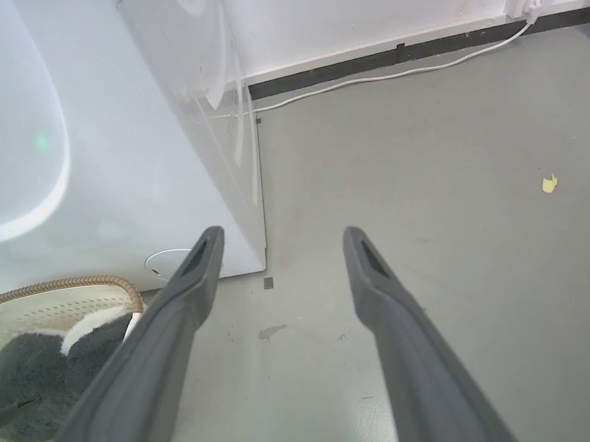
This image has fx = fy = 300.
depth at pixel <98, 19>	17.9 cm
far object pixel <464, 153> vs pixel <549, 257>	pixel <464, 153>
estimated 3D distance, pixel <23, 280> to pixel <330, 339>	47.9 cm
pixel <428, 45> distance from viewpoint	75.6 cm
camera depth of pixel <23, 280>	42.6 cm
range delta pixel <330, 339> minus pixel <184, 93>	18.8 cm
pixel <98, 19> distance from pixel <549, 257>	61.5 cm
